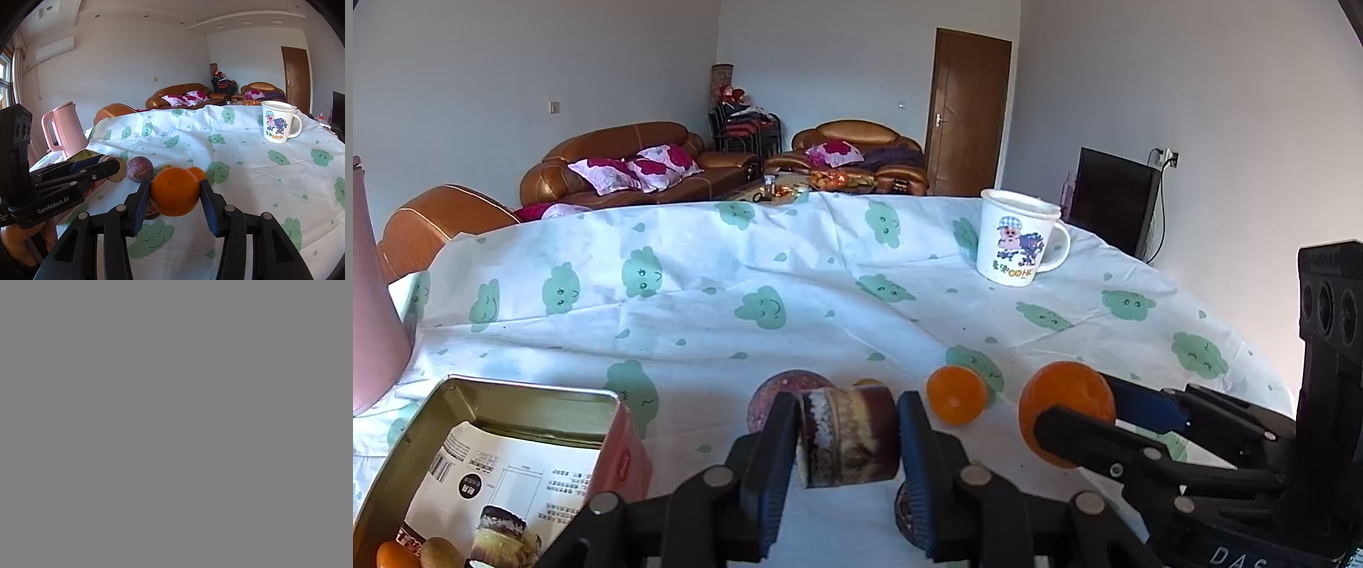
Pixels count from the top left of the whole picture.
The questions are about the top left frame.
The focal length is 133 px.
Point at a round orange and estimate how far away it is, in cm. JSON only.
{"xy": [175, 192], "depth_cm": 10.1}
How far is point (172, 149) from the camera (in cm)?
32.9
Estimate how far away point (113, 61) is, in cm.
200.5
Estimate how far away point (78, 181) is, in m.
0.096
